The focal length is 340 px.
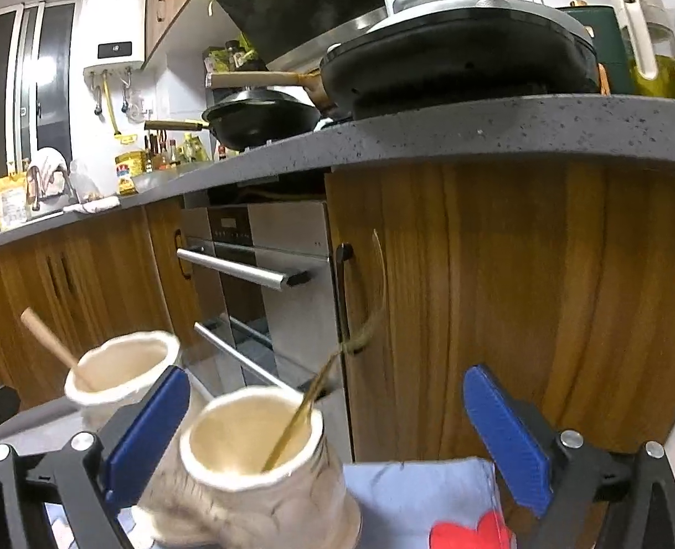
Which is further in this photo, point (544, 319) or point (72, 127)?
point (72, 127)

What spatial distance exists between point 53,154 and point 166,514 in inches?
66.12

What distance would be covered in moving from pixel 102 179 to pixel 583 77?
73.48 inches

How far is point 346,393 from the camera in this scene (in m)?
0.514

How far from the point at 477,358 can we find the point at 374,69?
0.969 ft

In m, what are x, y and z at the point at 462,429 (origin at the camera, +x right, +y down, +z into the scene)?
(0.151, 0.185, 0.362)

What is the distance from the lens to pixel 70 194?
1.270m

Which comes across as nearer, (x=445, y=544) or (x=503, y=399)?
(x=503, y=399)

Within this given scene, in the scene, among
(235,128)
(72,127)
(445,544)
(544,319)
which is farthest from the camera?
(72,127)

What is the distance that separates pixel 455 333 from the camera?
340 millimetres

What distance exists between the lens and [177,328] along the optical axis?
4.169 ft

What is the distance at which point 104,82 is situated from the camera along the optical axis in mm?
1288

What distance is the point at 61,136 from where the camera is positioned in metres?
1.314

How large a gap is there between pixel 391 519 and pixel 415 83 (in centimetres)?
34.9

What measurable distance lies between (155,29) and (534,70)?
1745mm

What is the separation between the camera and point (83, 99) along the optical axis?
4.135ft

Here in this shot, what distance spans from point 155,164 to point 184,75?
510mm

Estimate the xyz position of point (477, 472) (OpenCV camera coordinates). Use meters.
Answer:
(0.121, 0.168, 0.238)

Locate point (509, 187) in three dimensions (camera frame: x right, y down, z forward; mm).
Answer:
(146, -73, 256)

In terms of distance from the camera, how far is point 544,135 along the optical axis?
0.199 meters

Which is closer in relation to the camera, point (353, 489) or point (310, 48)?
point (353, 489)

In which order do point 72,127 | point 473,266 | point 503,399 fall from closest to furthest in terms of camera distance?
point 503,399 → point 473,266 → point 72,127

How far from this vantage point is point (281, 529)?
13.6cm
